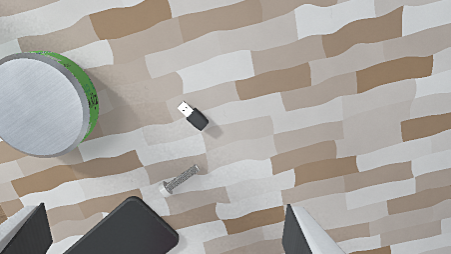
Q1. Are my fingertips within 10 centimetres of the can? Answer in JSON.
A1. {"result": false}

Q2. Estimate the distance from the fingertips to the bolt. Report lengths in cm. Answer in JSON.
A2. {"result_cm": 21.2}

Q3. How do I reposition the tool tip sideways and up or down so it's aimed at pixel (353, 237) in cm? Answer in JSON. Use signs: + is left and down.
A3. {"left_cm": -17.3, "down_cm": 15.8}

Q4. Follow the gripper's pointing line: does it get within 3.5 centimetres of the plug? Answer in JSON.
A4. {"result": true}

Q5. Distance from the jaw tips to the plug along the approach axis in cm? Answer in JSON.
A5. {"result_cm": 19.5}

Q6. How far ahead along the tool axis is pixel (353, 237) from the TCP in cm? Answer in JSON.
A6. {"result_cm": 19.8}

